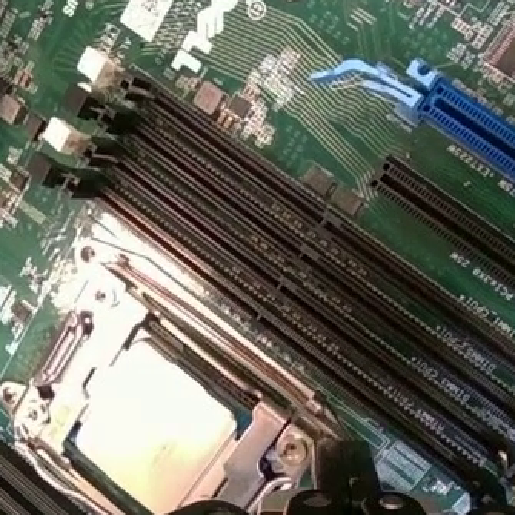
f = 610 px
The cpu is how far from the camera?
A) 0.38 meters B) 0.82 meters C) 0.17 meters
C)
The green motherboard is how far from the camera?
A) 0.62 meters B) 0.15 meters C) 0.31 meters
B)
Width of the cpu greater than 0.019 meters?
A) No B) Yes
B)
